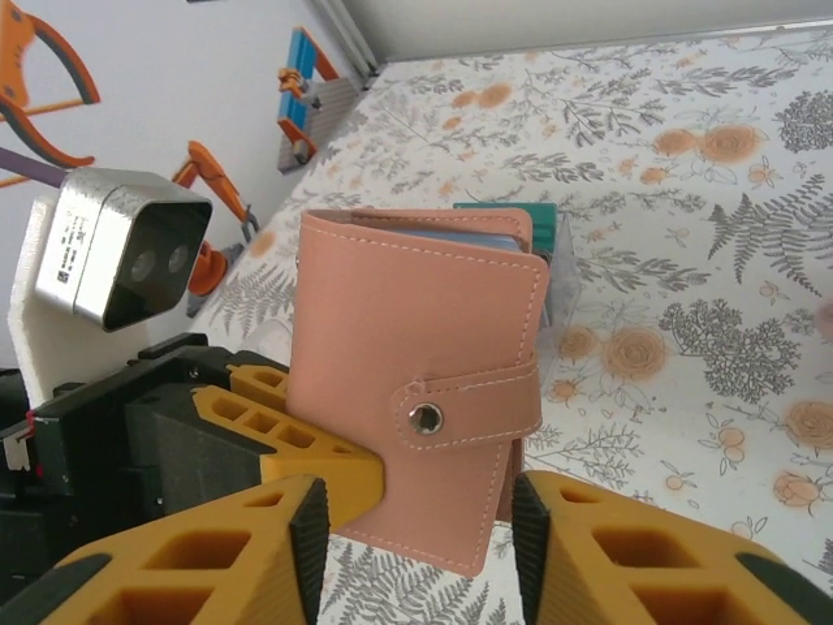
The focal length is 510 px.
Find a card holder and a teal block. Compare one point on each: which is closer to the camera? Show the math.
Card holder: at (411, 391), depth: about 14.9 cm
Teal block: at (548, 241), depth: about 36.2 cm
Compare the depths: 14.9 < 36.2
Answer: card holder
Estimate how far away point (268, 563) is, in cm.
6.2
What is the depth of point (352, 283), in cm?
14.5
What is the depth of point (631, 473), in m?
0.312
